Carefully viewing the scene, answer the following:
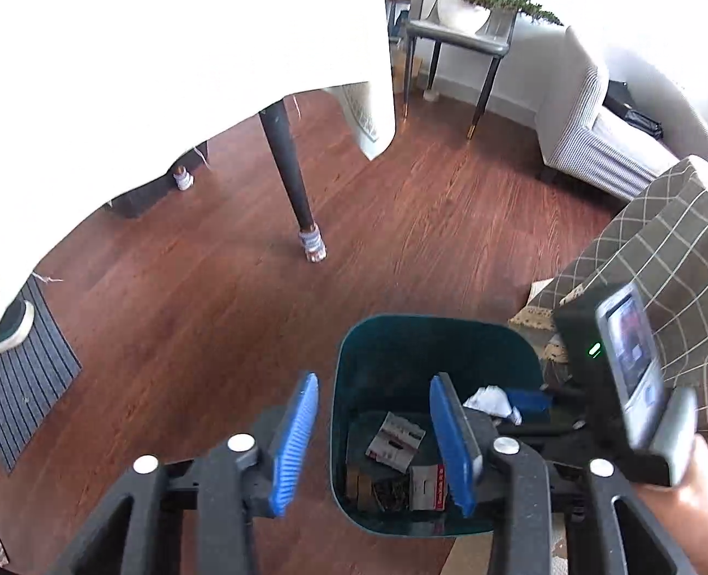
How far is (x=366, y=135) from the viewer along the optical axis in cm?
49.8

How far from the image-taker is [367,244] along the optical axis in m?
0.813

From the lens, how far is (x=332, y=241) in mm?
812

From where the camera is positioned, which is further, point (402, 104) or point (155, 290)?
point (402, 104)

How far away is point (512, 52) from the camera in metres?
1.190

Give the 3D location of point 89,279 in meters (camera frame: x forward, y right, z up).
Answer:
(0.699, -0.721, 0.027)

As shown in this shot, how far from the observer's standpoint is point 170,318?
65.2cm

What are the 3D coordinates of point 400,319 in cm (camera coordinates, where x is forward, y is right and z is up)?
(35.3, 5.0, -3.4)

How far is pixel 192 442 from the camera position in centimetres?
50.1

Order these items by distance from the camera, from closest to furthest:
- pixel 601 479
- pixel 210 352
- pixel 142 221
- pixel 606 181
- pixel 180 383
pixel 601 479, pixel 180 383, pixel 210 352, pixel 142 221, pixel 606 181

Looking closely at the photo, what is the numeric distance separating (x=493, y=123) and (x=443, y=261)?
1.046m

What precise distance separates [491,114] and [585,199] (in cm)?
72.2

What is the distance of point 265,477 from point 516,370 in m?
0.358

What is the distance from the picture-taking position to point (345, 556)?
1.328 ft

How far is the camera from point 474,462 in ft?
0.232

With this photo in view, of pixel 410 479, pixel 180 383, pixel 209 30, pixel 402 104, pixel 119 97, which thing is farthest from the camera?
pixel 402 104

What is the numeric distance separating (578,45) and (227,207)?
1.250 m

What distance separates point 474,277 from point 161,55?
75.2 cm

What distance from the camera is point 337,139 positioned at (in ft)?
3.739

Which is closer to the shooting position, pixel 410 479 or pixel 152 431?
pixel 410 479

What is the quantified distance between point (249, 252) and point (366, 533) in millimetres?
646

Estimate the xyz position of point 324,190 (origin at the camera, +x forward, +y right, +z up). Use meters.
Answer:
(0.940, -0.087, 0.280)

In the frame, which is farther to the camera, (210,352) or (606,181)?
(606,181)
